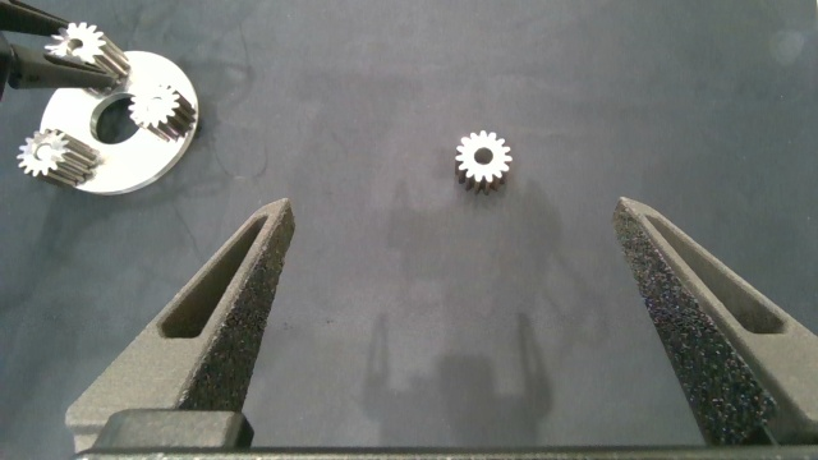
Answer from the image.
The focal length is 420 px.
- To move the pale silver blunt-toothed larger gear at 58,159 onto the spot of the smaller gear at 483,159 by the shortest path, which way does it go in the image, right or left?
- right
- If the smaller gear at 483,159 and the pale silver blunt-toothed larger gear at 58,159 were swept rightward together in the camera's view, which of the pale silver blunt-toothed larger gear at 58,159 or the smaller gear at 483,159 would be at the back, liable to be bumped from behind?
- the pale silver blunt-toothed larger gear
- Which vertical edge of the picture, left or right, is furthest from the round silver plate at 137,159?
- right
